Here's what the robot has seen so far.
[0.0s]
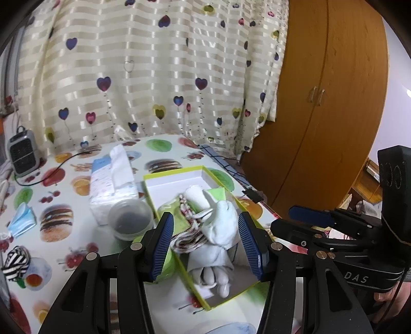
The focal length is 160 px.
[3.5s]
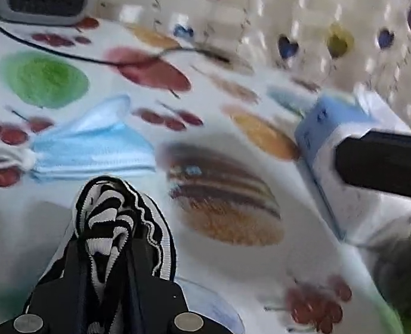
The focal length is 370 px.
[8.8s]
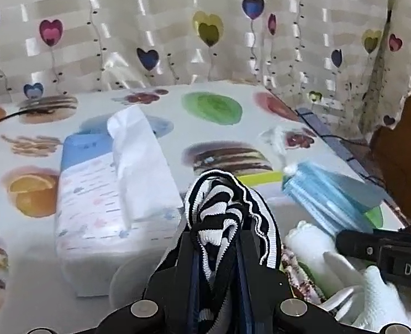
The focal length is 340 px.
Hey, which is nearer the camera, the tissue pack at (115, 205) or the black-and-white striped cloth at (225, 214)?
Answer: the black-and-white striped cloth
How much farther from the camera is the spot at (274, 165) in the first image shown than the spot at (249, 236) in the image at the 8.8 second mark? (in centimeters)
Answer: 86.8cm
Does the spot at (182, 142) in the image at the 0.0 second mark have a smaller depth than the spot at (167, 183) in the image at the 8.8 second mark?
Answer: no
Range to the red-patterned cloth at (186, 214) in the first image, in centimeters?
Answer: 21.0cm
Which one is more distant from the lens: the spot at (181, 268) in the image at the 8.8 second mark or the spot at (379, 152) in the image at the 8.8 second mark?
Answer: the spot at (379, 152) in the image at the 8.8 second mark
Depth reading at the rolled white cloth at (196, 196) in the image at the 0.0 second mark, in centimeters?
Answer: 26.0cm
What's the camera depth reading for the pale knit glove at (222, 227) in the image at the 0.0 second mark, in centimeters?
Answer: 17.5cm
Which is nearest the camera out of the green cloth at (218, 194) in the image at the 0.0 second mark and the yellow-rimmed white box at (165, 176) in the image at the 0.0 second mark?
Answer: the green cloth
